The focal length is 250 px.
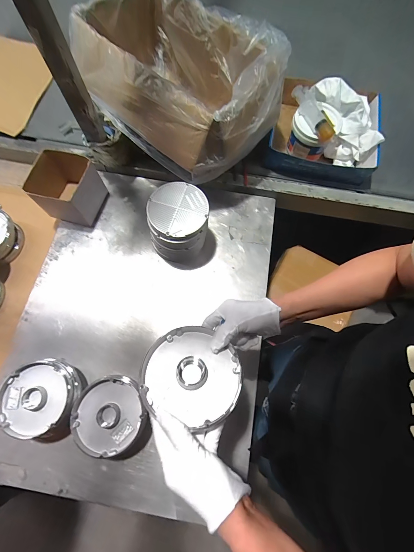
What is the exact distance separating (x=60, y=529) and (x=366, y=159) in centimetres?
212.3

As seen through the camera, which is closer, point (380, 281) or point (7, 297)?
point (380, 281)

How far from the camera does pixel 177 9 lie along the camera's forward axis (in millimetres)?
667

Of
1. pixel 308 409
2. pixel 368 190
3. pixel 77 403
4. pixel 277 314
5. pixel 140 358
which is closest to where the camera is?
pixel 308 409

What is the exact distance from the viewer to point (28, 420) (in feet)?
1.624

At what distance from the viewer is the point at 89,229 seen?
716mm

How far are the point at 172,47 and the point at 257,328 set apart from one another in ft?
3.036

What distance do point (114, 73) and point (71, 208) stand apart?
0.329m

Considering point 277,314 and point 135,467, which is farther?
point 135,467

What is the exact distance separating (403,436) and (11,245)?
915 millimetres

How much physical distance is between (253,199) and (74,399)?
2.301 ft

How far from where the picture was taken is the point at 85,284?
0.668 metres

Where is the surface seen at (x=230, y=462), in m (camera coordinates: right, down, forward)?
(0.050, 0.403, 0.533)

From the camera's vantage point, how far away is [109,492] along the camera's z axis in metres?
0.512

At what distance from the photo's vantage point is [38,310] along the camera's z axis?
2.092ft

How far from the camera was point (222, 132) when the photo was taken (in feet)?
1.792

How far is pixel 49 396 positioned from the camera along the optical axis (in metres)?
0.508

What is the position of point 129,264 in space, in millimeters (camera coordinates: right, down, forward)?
(-219, -34, 700)

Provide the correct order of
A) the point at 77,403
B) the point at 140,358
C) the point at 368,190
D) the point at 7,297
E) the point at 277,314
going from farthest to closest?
1. the point at 368,190
2. the point at 7,297
3. the point at 140,358
4. the point at 77,403
5. the point at 277,314

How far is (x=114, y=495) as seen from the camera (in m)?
0.510

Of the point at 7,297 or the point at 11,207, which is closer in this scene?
the point at 7,297

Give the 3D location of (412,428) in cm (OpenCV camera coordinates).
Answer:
(14.3, 10.6, 17.1)

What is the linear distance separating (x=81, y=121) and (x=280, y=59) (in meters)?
0.508
